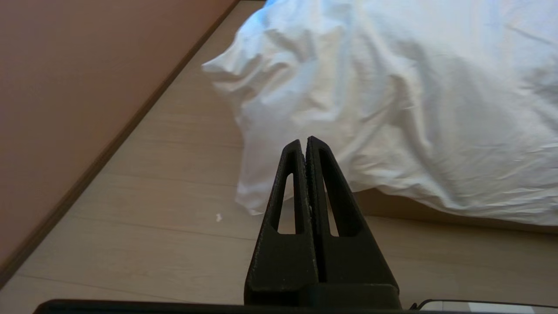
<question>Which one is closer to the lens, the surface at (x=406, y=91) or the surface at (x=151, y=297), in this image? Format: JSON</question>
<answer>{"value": "surface at (x=406, y=91)"}</answer>
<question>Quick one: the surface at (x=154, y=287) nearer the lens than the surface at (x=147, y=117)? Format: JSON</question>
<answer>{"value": true}</answer>
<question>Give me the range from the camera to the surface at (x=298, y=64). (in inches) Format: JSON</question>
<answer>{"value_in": 21.5}</answer>
